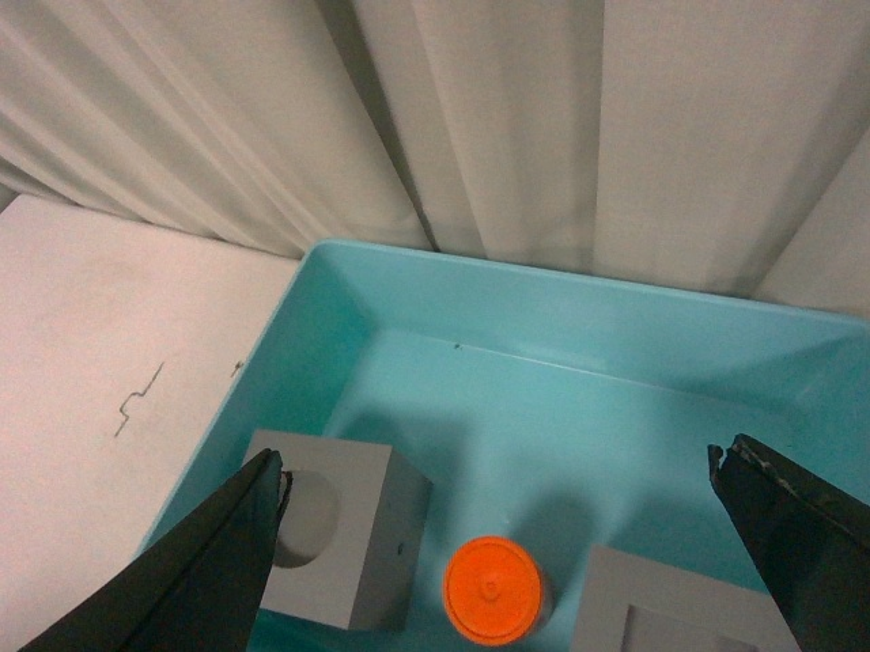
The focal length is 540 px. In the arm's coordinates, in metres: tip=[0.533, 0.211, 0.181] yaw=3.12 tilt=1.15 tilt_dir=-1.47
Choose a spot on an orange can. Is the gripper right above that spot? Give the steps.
Orange can: at (496, 594)
Going straight down, the gripper lands at: (549, 605)
Gap right in the picture ≈ -0.022 m
Gap up in the picture ≈ 0.003 m
Picture right, in the arm's axes = (cos(yaw), sin(yaw)) = (cos(3.12), sin(3.12)) = (-1.000, 0.022)
Picture up, in the arm's axes = (-sin(yaw), cos(yaw)) = (-0.022, -1.000)
Move = gap right × picture right + gap up × picture up = -0.022 × (-1.000, 0.022) + 0.003 × (-0.022, -1.000) = (0.022, -0.003) m
New position = tip + move = (0.533, 0.211) + (0.022, -0.003) = (0.555, 0.208) m
Distance to move = √(0.022² + (-0.003)²) = 0.022 m
Lined up (within 0.02 m)? 0.022 ≥ 0.02, so no
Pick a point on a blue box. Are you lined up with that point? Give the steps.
Blue box: at (560, 401)
Going straight down, the gripper lands at: (549, 605)
Gap right in the picture ≈ 0.017 m
Gap up in the picture ≈ 0.130 m
Picture right, in the arm's axes = (cos(yaw), sin(yaw)) = (cos(3.12), sin(3.12)) = (-1.000, 0.022)
Picture up, in the arm's axes = (-sin(yaw), cos(yaw)) = (-0.022, -1.000)
Move = gap right × picture right + gap up × picture up = 0.017 × (-1.000, 0.022) + 0.130 × (-0.022, -1.000) = (-0.020, -0.130) m
New position = tip + move = (0.533, 0.211) + (-0.020, -0.130) = (0.513, 0.081) m
Distance to move = √((-0.020)² + (-0.130)²) = 0.132 m
Lined up (within 0.02 m)? 0.132 ≥ 0.02, so no
